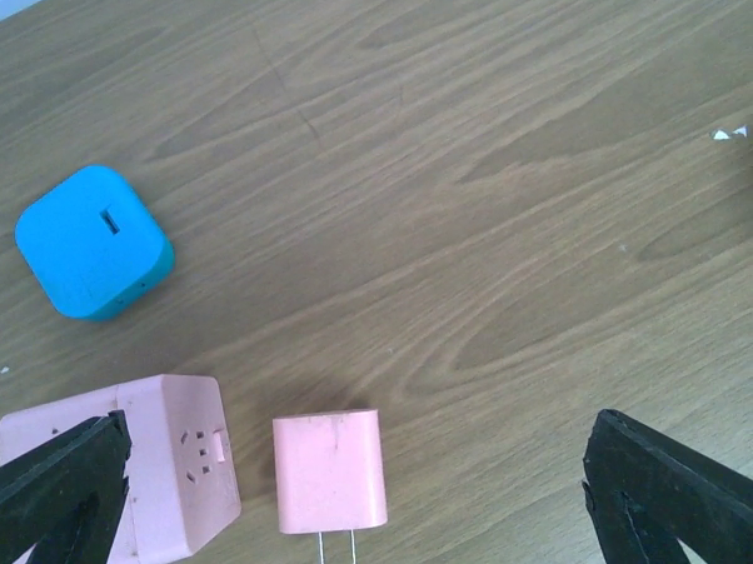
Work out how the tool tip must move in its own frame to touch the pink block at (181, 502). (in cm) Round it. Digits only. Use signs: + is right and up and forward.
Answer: -5, -6, 4
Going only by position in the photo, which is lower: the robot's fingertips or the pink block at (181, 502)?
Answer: The pink block at (181, 502)
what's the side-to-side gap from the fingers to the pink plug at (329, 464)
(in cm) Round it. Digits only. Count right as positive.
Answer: -1
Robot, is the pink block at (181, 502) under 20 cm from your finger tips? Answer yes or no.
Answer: Yes
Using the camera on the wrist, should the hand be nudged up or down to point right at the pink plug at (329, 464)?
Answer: down
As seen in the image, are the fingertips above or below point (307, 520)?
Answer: Above
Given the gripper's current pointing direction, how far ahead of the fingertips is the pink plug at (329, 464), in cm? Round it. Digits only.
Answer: 6
